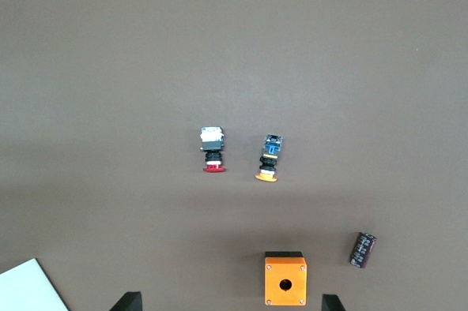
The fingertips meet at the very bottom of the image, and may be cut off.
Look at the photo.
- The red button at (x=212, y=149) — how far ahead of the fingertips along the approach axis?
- 38.3 cm.
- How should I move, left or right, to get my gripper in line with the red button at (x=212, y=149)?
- Left.
